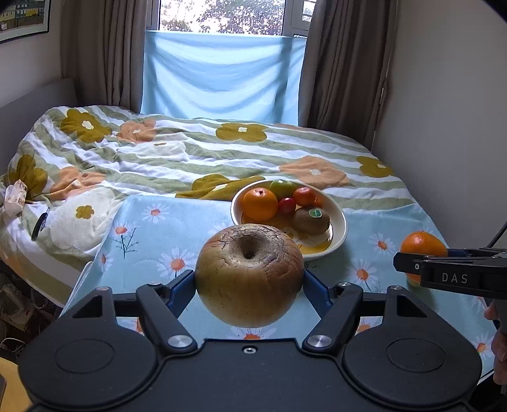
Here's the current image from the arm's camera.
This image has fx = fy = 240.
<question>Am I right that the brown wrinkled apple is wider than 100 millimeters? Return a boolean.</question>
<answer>false</answer>
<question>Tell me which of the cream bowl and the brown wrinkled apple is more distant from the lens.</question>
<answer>cream bowl</answer>
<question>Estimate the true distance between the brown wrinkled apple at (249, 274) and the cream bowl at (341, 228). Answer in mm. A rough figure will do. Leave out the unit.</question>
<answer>303</answer>
